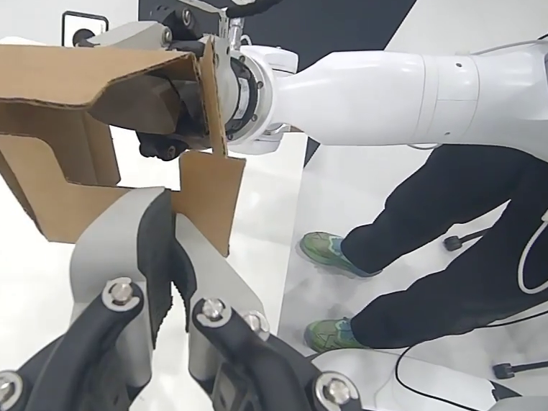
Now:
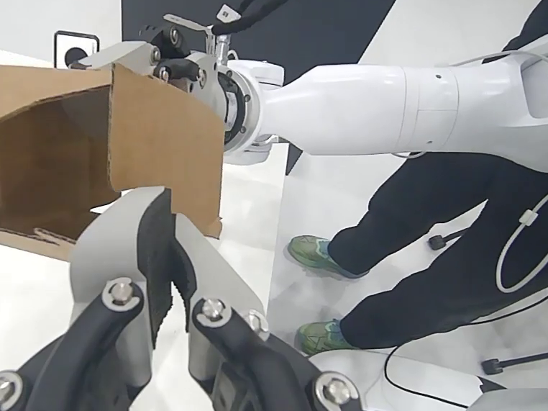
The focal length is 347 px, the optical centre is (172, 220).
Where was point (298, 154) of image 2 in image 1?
[314, 147]
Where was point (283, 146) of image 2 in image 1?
[297, 137]
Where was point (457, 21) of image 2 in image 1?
[481, 17]
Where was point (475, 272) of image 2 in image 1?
[494, 272]
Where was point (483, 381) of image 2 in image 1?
[495, 385]
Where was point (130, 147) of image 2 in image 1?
moved
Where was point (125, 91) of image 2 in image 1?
moved
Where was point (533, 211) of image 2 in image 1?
out of view
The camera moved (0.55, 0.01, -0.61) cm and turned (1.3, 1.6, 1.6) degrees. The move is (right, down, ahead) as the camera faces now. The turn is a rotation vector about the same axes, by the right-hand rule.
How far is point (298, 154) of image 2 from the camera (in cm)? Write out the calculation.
Same point in image 1: (314, 147)
Lens distortion: small
Corrected for the turn = (314, 147) rotated by (-1.3, -1.6, -1.6) degrees = (300, 152)
Shift in x = 300 - 298 = 2 px, too small to triangulate
Depth ≈ 136.6 cm
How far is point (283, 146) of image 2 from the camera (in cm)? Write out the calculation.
Same point in image 1: (297, 137)
Lens distortion: small
Corrected for the turn = (297, 137) rotated by (-1.3, -1.6, -1.6) degrees = (283, 143)
Shift in y = 143 - 146 = -3 px, too small to triangulate
Depth ≈ 58.5 cm
